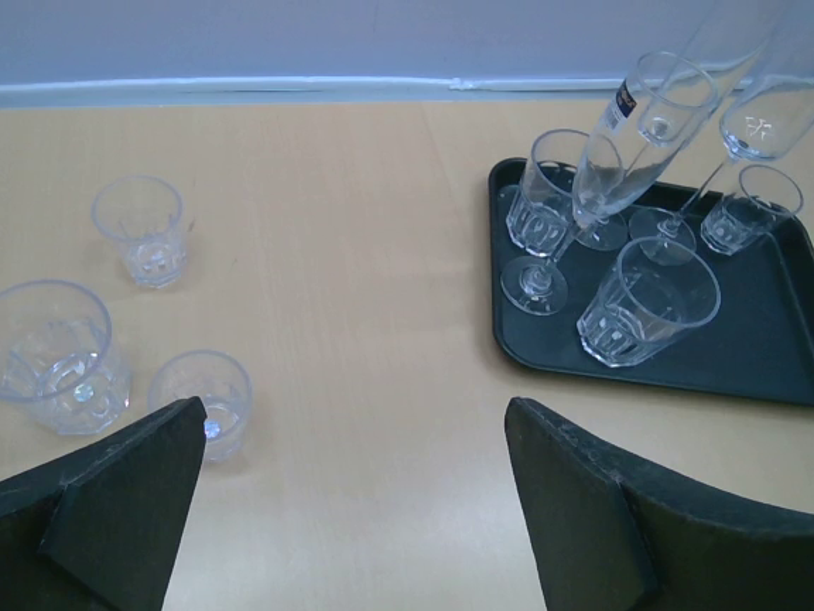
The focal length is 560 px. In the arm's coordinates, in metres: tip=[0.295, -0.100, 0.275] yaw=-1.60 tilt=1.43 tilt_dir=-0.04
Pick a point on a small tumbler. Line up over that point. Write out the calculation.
Small tumbler: pixel (136, 211)
Where the gripper would land: (317, 570)
Error right in the picture ~ -0.162 m
Error up in the picture ~ 0.258 m
Picture right, in the arm's axes = (cos(yaw), sin(yaw)) = (cos(-1.60), sin(-1.60)) = (-0.029, -1.000)
Picture up, in the arm's axes = (-sin(yaw), cos(yaw)) = (1.000, -0.029)
Move = error right * picture right + error up * picture up = -0.162 * (-0.029, -1.000) + 0.258 * (1.000, -0.029) = (0.263, 0.155) m
Goal = tip + move = (0.295, -0.100) + (0.263, 0.155) = (0.558, 0.055) m
Length of the move = sqrt(0.263**2 + 0.155**2) = 0.305 m
Lined up to begin with (within 0.02 m)? 0.305 >= 0.02, so no
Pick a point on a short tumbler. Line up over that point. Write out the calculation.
Short tumbler: pixel (41, 352)
Where the gripper would land: (317, 570)
Error right in the picture ~ -0.213 m
Error up in the picture ~ 0.144 m
Picture right, in the arm's axes = (cos(yaw), sin(yaw)) = (cos(-1.60), sin(-1.60)) = (-0.029, -1.000)
Picture up, in the arm's axes = (-sin(yaw), cos(yaw)) = (1.000, -0.029)
Move = error right * picture right + error up * picture up = -0.213 * (-0.029, -1.000) + 0.144 * (1.000, -0.029) = (0.150, 0.209) m
Goal = tip + move = (0.295, -0.100) + (0.150, 0.209) = (0.445, 0.109) m
Length of the move = sqrt(0.150**2 + 0.209**2) = 0.257 m
Lined up to begin with (within 0.02 m)? 0.257 >= 0.02, so no
